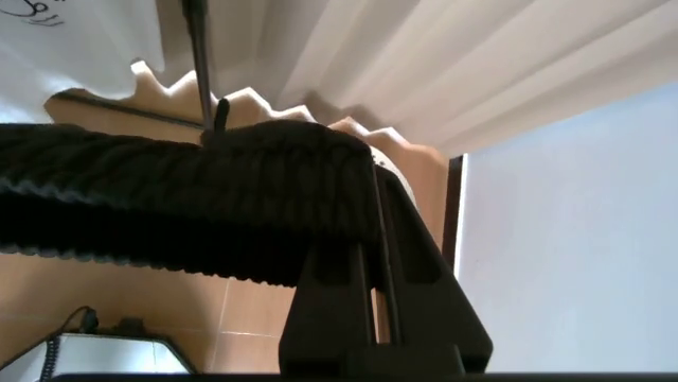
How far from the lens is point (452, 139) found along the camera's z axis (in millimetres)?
1400

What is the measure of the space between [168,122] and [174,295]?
0.586 m

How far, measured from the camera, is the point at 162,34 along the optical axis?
2.978 ft

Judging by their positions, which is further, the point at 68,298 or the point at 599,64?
the point at 68,298

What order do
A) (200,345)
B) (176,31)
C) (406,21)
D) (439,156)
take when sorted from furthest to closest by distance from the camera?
(439,156) > (200,345) > (176,31) > (406,21)

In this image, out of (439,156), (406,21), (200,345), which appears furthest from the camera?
(439,156)

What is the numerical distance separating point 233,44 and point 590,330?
1.164 m

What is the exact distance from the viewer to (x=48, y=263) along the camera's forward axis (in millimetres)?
1029

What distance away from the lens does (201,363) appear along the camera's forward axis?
3.669 ft

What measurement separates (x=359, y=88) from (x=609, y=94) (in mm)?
662

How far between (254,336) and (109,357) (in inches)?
18.04

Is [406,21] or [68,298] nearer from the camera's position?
[406,21]

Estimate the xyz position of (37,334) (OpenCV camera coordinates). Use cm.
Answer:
(-87.6, 41.1, 99.8)

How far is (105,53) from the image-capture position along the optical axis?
0.717 metres

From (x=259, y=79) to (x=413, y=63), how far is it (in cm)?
52.5

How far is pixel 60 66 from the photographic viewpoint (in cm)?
68.8

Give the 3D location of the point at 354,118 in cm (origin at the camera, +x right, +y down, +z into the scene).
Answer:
(6.7, -28.7, 131.7)

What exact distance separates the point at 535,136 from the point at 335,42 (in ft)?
2.305

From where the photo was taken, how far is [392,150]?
1.468 m

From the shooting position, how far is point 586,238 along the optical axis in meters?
0.883

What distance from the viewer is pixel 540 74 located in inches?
34.55

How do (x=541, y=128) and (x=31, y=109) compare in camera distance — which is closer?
(x=31, y=109)

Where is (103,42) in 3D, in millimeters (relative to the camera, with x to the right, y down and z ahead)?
(-476, -307, 693)
